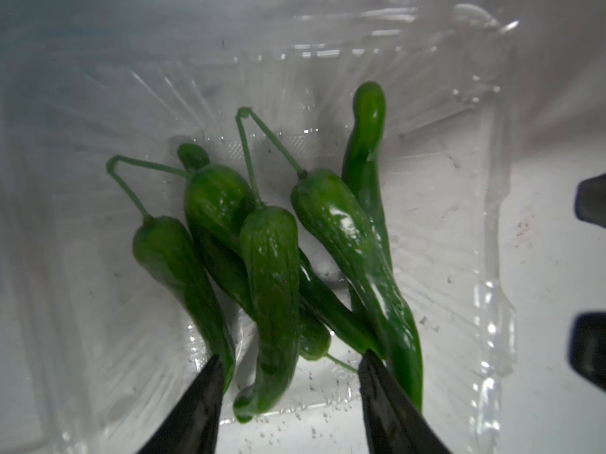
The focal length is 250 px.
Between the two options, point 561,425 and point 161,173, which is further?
point 561,425

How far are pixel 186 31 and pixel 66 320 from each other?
0.13m

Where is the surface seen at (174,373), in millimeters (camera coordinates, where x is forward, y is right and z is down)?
(124, -65, 68)

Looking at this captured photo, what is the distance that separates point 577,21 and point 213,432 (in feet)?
0.72

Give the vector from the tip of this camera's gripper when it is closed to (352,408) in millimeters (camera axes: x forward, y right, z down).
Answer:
(48, 33, 45)

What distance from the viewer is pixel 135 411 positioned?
0.12 meters

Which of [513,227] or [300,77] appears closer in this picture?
[300,77]

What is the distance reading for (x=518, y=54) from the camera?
4.77 inches

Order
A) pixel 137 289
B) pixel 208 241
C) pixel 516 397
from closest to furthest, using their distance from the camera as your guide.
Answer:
1. pixel 208 241
2. pixel 137 289
3. pixel 516 397

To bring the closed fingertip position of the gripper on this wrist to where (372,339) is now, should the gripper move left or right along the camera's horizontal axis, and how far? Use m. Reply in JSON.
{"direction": "right", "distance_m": 0.033}

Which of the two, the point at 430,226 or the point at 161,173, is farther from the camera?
the point at 430,226

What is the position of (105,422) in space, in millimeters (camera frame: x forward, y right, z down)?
(123, -100, 92)

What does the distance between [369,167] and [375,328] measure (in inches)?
2.14

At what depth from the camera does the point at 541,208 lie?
0.14 m

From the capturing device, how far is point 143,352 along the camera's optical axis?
119 mm

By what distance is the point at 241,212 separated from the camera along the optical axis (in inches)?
3.46

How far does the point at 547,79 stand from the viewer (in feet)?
0.41

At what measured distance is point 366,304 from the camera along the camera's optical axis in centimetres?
9.2

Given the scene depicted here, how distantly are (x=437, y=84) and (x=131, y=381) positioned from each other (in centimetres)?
19.6

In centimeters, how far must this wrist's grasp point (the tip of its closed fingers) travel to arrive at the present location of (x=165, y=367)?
7.0

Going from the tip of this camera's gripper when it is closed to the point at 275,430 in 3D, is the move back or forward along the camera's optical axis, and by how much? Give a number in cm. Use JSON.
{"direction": "forward", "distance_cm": 4.3}

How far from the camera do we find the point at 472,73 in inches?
4.70

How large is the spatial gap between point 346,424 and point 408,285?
0.08 m

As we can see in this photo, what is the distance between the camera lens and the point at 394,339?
0.296 feet

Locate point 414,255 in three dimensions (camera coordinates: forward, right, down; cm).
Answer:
(13.2, 5.6, 1.3)

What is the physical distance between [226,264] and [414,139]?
0.10m

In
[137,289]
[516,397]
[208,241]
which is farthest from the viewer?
[516,397]
